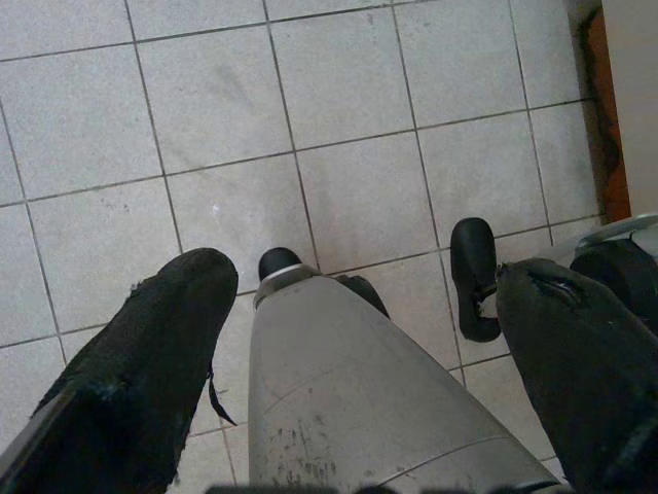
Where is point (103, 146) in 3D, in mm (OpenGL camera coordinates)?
(-326, 142, -593)

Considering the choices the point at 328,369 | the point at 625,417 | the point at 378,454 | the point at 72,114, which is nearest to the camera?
the point at 625,417

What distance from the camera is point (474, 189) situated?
658 millimetres

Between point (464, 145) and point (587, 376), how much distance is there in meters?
0.64

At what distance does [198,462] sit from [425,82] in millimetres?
671

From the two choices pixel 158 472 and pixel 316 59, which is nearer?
pixel 158 472

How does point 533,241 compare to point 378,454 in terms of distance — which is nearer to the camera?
point 378,454

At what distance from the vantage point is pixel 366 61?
629mm

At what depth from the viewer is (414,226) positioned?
657mm

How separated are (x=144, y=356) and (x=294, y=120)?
59.4 centimetres

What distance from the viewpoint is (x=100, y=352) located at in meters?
0.06

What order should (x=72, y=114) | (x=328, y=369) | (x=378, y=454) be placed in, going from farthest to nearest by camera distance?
(x=72, y=114)
(x=328, y=369)
(x=378, y=454)

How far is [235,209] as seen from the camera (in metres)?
0.62

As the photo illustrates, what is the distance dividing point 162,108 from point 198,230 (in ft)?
0.59

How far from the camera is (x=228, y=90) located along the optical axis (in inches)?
23.89

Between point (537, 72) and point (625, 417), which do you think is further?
point (537, 72)

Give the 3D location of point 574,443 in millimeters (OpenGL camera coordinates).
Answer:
(42, -34, -73)

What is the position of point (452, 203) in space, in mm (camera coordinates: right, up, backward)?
(190, 68, -660)

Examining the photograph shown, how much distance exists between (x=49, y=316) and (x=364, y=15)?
2.094 feet

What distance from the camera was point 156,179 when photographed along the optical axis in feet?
2.00

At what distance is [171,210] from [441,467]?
0.59 meters

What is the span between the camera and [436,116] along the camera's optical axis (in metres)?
0.65

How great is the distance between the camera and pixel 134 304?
0.239 feet
